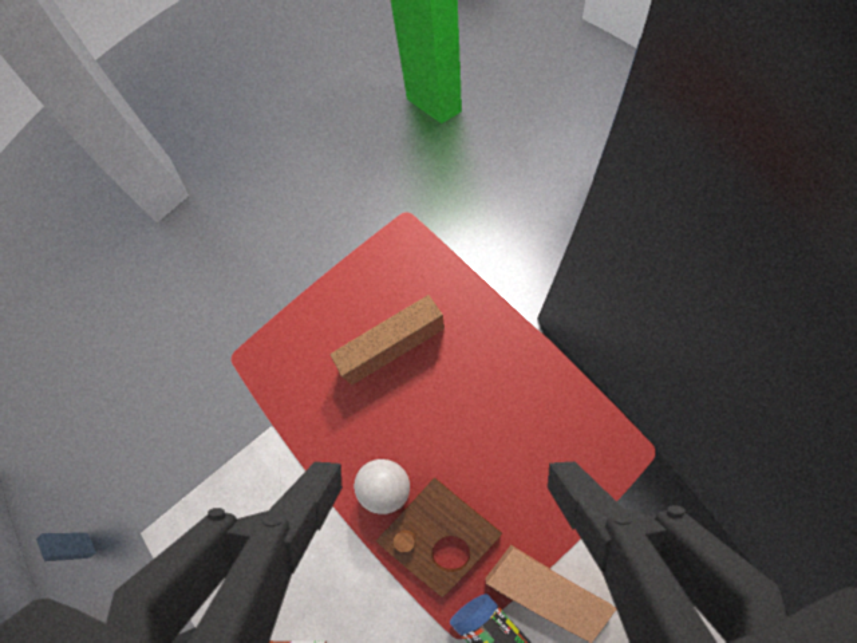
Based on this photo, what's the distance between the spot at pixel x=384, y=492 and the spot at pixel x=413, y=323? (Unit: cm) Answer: 17.7
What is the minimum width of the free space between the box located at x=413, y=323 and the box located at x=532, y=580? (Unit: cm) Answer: 24.5
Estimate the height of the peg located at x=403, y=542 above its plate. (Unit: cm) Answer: 1.5
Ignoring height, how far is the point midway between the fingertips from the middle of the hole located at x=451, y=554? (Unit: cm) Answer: 8.7
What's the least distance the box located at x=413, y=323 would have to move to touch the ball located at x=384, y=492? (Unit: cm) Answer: 9.3
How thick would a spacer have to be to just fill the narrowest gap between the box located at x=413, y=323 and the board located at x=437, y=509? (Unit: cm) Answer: 13.8
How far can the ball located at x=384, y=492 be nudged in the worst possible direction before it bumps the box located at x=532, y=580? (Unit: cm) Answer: 11.8
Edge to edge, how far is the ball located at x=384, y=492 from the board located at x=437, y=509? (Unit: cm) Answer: 0.7
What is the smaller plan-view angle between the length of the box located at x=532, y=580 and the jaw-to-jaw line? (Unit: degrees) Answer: 36
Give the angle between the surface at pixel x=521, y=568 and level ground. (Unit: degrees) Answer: 0
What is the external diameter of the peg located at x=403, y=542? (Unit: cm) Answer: 2.1
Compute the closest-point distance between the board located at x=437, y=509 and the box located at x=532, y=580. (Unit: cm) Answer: 1.8
